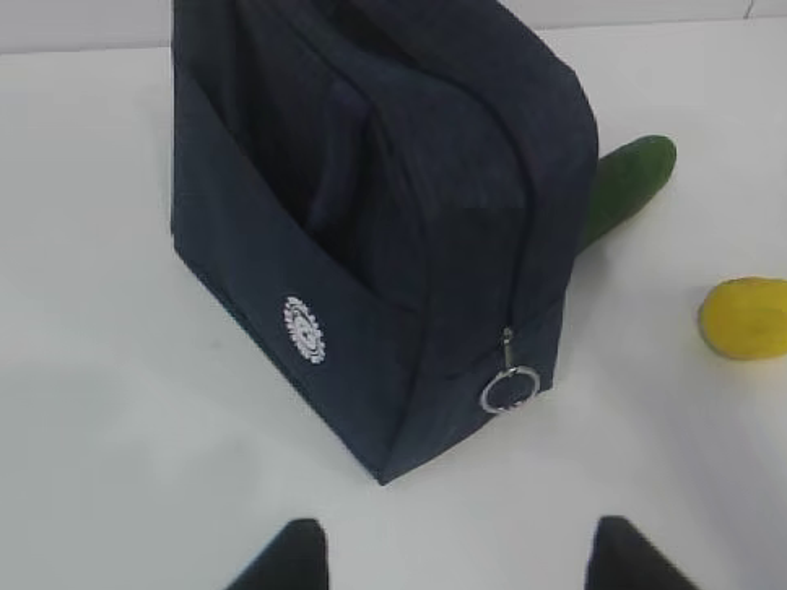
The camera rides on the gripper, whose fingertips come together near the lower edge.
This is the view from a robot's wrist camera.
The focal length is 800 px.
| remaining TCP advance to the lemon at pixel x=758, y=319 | 28.6 centimetres. |
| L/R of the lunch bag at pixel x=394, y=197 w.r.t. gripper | Left. |
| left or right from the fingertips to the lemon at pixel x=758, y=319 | Right. |
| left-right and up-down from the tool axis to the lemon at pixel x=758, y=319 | Right 15.3 centimetres, down 4.6 centimetres. |
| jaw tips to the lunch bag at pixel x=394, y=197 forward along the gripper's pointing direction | 13.8 centimetres. |
